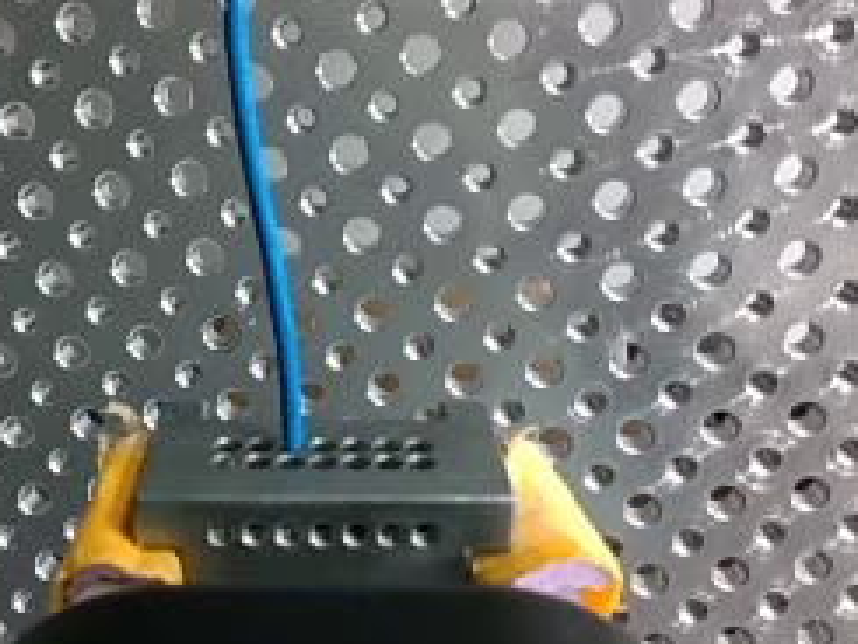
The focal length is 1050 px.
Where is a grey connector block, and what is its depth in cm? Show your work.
Position in the image: (323, 470)
Opposite edges: (138, 495), (509, 495)
Size in pixels = 509 - 138 = 371 px
Physical size: about 4.0 cm
Depth = focal length * physical size / size in pixels = 1050 * 4.0 / 371 = 11.3 cm
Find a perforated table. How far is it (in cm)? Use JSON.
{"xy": [695, 236], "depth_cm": 25.0}
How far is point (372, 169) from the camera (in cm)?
25.4
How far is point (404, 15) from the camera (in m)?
0.243
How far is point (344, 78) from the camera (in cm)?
24.9
